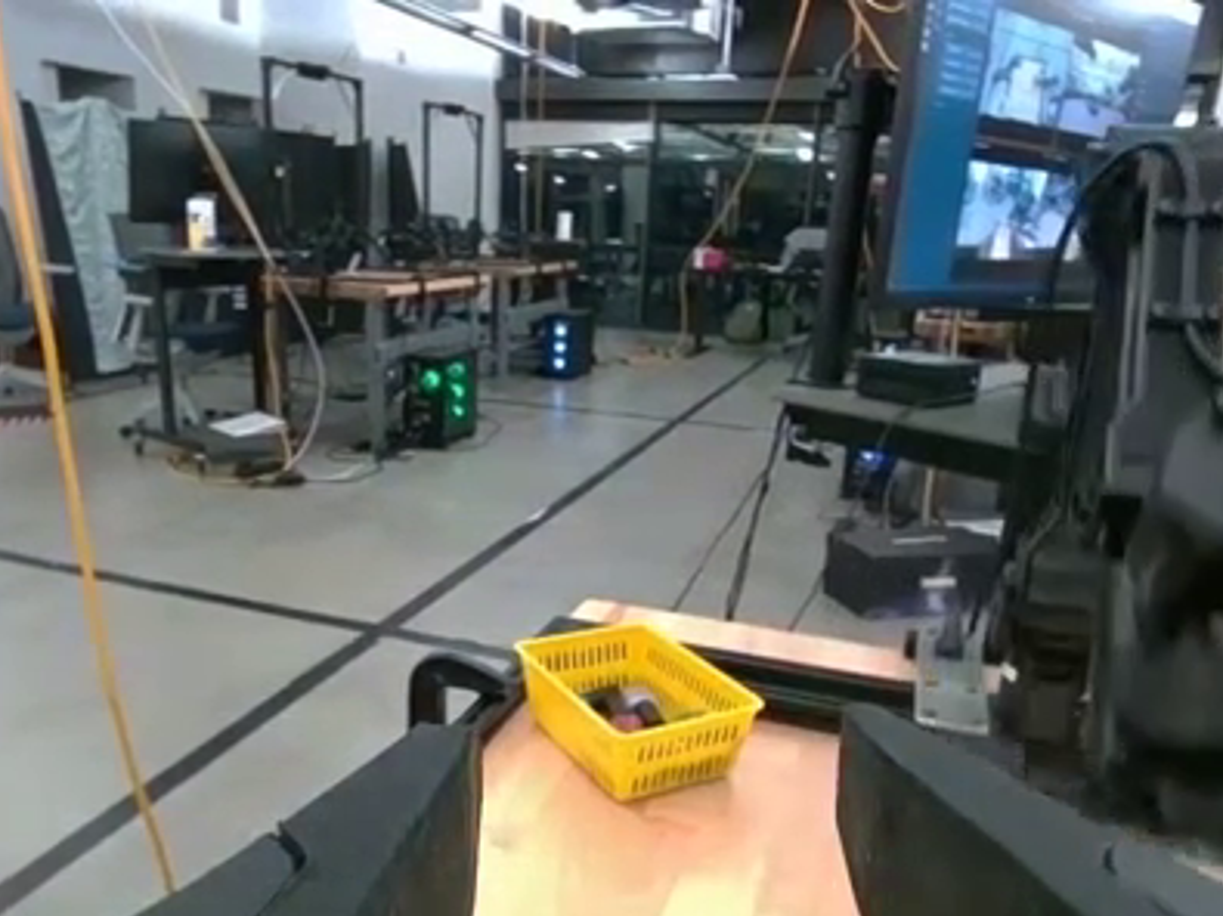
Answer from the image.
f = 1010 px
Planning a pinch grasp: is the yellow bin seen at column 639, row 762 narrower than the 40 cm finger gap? Yes
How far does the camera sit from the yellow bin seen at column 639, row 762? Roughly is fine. 62 cm
